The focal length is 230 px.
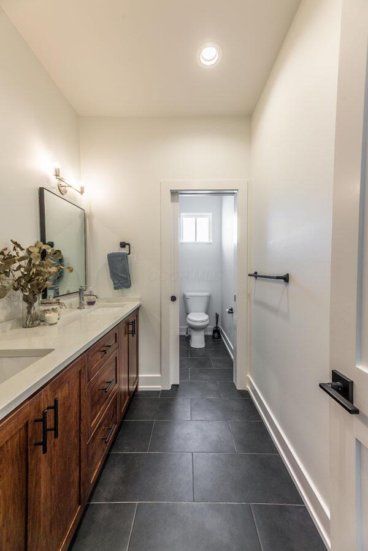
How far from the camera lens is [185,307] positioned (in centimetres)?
371

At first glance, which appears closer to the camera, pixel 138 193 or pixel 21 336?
pixel 21 336

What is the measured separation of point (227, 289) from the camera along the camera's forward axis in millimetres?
3307

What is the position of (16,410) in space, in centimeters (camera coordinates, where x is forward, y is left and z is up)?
(65, 48, -39)

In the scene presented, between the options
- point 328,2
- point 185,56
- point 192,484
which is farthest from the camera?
point 185,56

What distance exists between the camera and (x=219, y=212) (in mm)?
3846

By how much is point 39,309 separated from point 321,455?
179 centimetres

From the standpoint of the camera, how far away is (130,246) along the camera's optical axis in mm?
2244

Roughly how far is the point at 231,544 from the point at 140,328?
1.57 m

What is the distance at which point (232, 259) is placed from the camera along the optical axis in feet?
9.42

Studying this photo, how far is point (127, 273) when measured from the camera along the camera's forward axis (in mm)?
2184

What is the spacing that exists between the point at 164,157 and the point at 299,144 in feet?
4.42

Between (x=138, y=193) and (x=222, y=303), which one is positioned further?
(x=222, y=303)

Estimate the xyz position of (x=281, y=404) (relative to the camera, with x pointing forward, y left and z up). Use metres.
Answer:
(1.49, -0.65, -0.85)

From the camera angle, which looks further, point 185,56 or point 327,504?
point 185,56

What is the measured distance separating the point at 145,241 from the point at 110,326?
1072 mm

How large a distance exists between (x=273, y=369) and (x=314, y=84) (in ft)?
5.53

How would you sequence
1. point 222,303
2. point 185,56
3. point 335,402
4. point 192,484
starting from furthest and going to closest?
point 222,303 > point 185,56 > point 192,484 > point 335,402

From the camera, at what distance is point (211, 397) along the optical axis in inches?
83.3

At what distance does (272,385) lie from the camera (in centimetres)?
166

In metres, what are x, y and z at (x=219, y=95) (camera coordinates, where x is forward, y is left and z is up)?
(1.93, -0.31, 1.54)

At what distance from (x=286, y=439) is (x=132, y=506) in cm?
95

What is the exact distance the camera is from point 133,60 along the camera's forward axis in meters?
1.60
